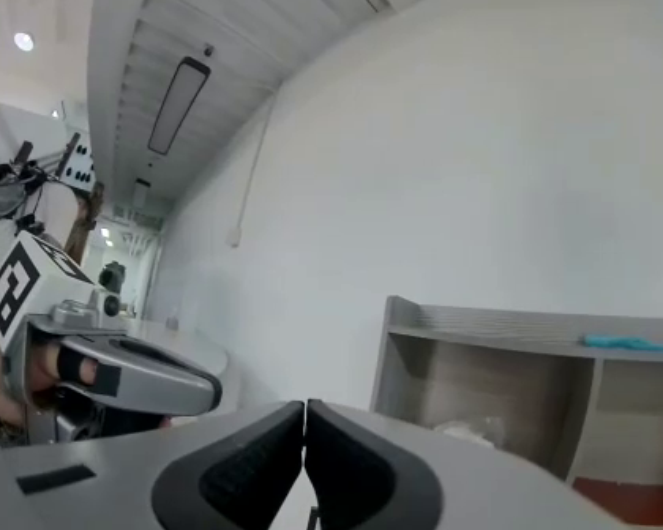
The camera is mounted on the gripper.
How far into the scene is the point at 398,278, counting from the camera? 553 mm
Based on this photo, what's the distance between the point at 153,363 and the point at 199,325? 1450 mm
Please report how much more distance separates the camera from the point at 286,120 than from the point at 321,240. 464 mm
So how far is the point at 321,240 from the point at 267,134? 1009 mm
